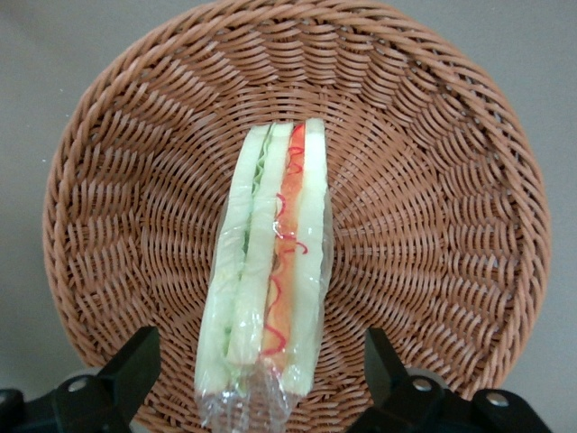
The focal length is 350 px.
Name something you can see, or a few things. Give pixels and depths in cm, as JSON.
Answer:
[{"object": "sandwich", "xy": [271, 271], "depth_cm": 15.2}, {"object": "basket", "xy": [109, 207], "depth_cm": 23.2}]

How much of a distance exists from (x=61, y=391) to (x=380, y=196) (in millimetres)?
192

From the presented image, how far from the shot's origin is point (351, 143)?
0.225 metres

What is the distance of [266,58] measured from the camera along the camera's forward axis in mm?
206

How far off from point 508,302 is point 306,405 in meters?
0.153

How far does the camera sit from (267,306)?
0.473ft

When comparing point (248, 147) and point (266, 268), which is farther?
point (248, 147)

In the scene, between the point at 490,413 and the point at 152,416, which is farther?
the point at 152,416

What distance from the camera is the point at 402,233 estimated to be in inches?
9.21

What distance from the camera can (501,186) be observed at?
0.190 meters

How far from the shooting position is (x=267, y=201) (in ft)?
0.564

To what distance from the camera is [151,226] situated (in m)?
0.250

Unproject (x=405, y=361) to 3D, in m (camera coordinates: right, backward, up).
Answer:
(0.080, -0.245, -0.099)

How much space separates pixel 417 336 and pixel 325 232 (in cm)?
12.9

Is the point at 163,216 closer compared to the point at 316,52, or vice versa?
the point at 316,52

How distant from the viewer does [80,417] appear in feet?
0.288

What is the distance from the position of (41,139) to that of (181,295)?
6.02 inches

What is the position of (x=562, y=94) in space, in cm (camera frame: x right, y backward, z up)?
(17.6, -22.6, 8.2)
